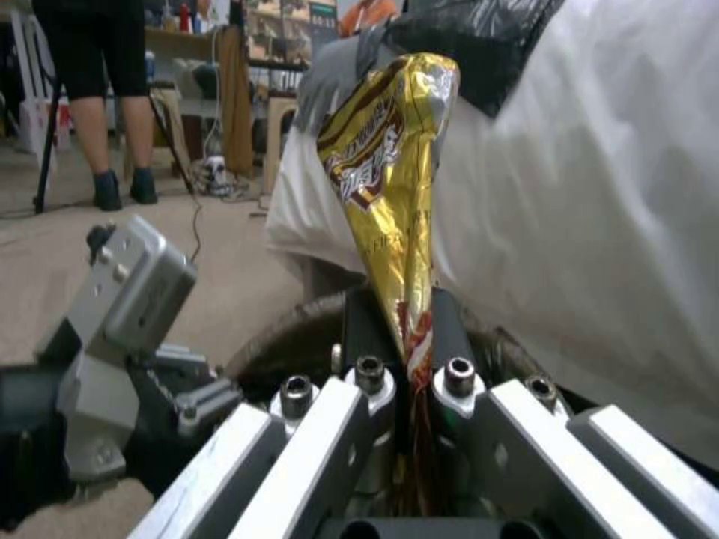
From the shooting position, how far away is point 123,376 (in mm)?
184

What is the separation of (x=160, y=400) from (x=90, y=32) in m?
1.853

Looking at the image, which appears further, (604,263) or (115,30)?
(115,30)

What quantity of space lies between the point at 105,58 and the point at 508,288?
1920 millimetres

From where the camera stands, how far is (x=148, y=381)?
0.628 ft

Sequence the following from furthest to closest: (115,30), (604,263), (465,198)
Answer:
(115,30) > (465,198) > (604,263)

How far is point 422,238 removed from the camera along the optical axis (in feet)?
0.359

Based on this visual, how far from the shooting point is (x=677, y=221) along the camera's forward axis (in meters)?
0.208

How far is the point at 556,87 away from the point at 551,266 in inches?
3.92

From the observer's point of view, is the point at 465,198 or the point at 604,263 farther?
the point at 465,198

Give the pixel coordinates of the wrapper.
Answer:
(389, 173)

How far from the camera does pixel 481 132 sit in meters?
0.332

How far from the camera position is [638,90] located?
0.216 m

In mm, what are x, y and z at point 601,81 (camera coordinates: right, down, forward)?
(153, -90, 235)

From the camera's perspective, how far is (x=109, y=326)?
175 millimetres

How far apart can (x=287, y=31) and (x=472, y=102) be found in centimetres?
194.4

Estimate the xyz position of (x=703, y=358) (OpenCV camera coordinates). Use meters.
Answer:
(0.200, 0.040, 0.217)

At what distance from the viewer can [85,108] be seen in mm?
1572
